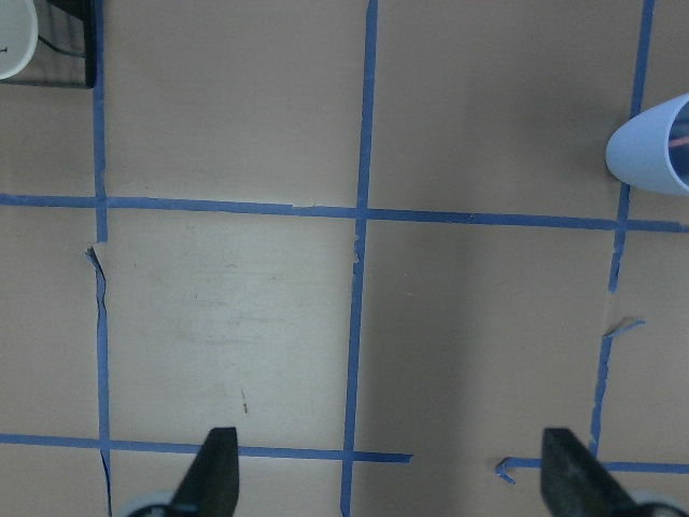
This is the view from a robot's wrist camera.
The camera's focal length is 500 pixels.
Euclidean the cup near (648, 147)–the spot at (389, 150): 20.5 cm
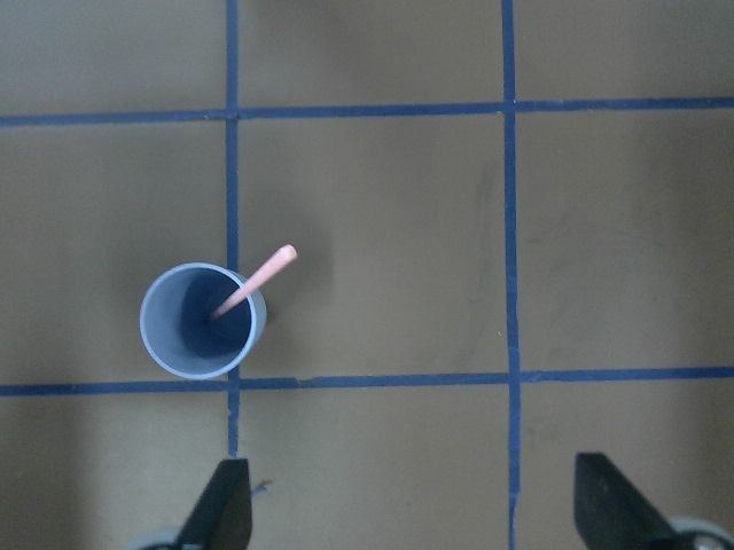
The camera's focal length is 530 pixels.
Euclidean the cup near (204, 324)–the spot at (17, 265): 17.3 cm
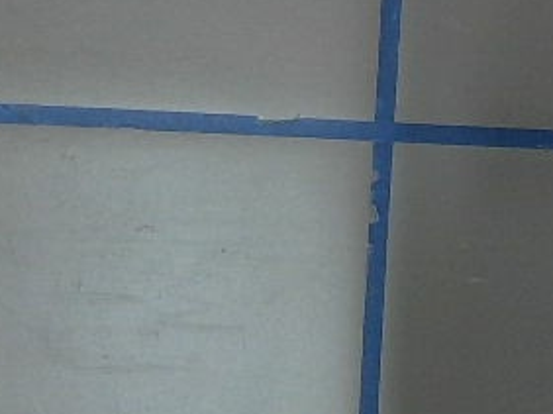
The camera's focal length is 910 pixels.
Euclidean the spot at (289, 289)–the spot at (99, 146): 12.0 cm
